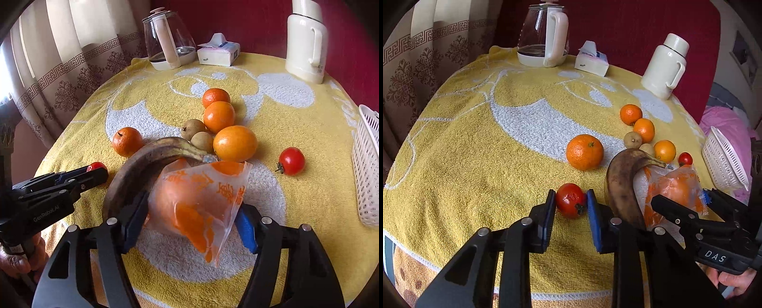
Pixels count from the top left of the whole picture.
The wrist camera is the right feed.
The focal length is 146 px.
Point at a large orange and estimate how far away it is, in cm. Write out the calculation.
Location: (585, 152)
Endpoints: (567, 144), (602, 161)
Span in pixels = √((602 − 567)² + (161 − 144)²) = 39 px
True span ≈ 3.9 cm
Distance from the camera = focal length × true span / span in pixels = 146 × 3.9 / 39 = 14.6 cm
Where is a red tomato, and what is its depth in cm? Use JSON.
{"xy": [571, 200], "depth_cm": 10.9}
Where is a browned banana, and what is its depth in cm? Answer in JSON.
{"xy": [622, 180], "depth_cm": 13.3}
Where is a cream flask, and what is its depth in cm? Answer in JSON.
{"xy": [665, 66], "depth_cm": 32.7}
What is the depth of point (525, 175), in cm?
14.2
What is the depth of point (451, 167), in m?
0.122
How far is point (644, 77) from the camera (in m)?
0.417
